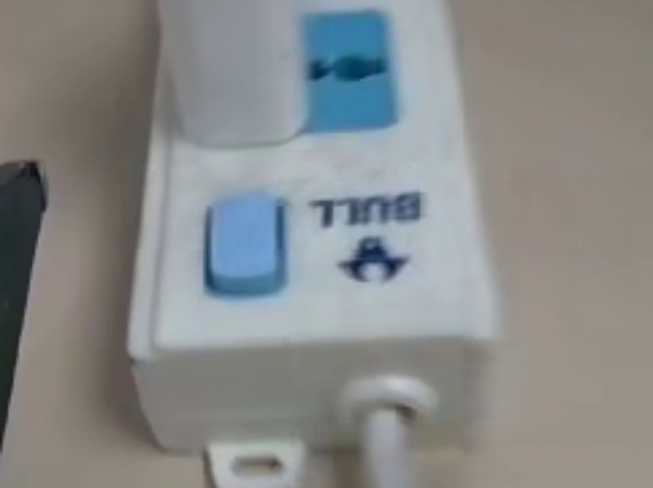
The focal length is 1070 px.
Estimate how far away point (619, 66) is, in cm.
22.8
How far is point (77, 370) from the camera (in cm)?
18.4
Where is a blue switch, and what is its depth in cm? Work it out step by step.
Location: (245, 226)
Opposite edges: (207, 245), (283, 245)
Apparent size = 283 - 207 = 76 px
Actual size ~ 1.1 cm
Distance from the camera = focal length * actual size / apparent size = 1070 * 1.1 / 76 = 15.5 cm
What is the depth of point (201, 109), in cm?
17.1
